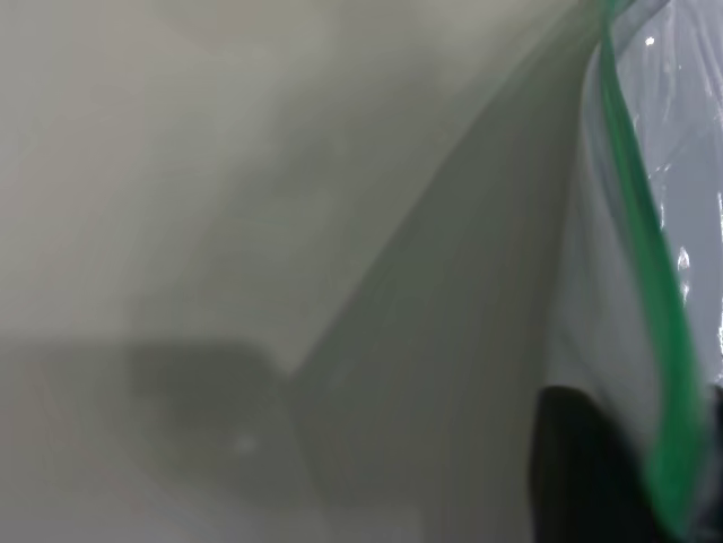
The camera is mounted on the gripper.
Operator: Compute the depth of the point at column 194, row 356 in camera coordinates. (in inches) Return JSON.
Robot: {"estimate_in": 7.2}
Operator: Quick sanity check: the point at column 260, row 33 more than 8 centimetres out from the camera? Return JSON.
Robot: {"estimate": true}
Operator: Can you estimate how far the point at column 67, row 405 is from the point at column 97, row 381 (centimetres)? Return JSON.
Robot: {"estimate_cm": 0.9}
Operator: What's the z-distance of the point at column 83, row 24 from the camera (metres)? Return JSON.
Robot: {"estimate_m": 0.185}
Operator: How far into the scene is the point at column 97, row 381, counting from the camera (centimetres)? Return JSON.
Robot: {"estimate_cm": 17.3}
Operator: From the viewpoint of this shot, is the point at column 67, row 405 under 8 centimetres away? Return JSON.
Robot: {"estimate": false}
